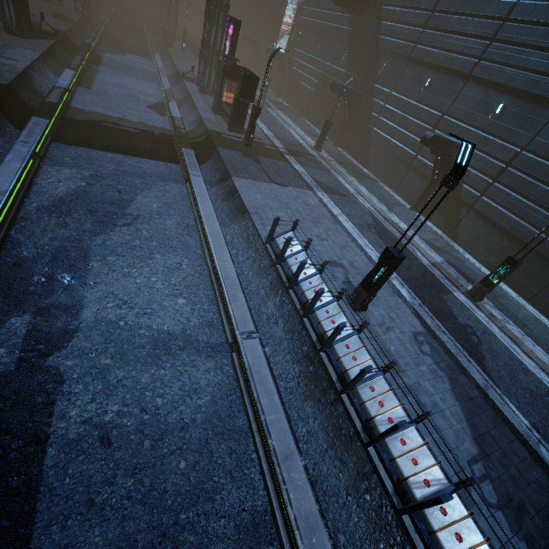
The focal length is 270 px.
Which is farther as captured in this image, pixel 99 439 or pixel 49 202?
pixel 49 202

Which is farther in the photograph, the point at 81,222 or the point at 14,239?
the point at 81,222

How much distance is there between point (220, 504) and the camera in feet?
17.8

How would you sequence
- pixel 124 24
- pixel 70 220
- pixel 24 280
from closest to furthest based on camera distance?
pixel 24 280
pixel 70 220
pixel 124 24

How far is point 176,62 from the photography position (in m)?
33.2

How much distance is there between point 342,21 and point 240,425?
3740cm

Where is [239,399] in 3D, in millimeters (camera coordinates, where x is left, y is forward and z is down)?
(896, 7078, 3218)

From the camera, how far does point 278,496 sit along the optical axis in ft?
18.6

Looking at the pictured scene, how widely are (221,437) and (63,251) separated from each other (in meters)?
7.38

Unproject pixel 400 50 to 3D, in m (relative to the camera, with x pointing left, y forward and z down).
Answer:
(-10.14, 22.16, -18.11)

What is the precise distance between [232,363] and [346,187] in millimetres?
15919

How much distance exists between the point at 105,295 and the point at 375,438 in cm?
793

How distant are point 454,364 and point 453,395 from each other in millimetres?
1349

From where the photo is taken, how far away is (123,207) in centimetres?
1126

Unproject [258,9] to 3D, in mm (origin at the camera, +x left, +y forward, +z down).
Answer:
(2694, 46594, -45065)

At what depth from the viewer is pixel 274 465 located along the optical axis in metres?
5.62

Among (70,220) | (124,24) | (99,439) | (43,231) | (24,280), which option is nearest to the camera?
(99,439)

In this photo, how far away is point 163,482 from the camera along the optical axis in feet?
17.7

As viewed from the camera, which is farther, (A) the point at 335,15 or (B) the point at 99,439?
(A) the point at 335,15

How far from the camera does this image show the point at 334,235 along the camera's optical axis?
13266 millimetres

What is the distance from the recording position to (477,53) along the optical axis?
1722cm

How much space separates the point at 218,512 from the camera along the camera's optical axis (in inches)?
210

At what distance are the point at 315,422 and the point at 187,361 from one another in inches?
144
